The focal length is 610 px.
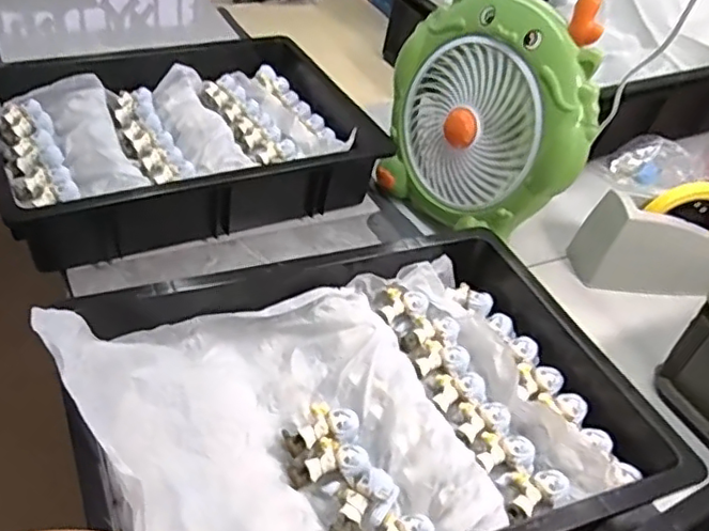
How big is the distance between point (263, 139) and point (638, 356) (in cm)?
50.1

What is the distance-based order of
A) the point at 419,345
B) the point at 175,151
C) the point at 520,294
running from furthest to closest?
the point at 175,151, the point at 520,294, the point at 419,345

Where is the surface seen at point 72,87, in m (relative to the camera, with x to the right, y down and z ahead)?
(-0.369, -0.230, 0.790)

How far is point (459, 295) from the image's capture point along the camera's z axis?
635 mm

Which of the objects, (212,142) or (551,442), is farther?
(212,142)

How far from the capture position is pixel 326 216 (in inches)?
30.30

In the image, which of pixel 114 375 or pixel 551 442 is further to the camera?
pixel 551 442

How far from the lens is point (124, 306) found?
0.500 meters

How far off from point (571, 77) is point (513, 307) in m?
0.221

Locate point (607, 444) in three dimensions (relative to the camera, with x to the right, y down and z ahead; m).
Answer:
(0.206, 0.150, 0.519)

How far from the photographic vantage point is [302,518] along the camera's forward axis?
440 millimetres

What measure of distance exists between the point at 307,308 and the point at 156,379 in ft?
0.512

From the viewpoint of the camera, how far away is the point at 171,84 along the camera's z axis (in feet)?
2.733

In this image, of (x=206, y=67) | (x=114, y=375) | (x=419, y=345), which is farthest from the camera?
(x=206, y=67)

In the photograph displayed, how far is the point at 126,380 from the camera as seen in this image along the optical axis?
460 millimetres

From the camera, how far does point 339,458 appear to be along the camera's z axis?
46.5 cm

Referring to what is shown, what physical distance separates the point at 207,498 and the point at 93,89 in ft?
1.950

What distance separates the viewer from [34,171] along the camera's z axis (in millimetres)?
683

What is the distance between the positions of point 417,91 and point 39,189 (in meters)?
0.448

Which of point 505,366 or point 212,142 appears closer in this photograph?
point 505,366

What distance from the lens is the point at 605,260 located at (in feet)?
2.433

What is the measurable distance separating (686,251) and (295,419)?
49.3 centimetres

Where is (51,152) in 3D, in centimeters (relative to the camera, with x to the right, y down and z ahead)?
(-35.6, -13.2, 70.0)
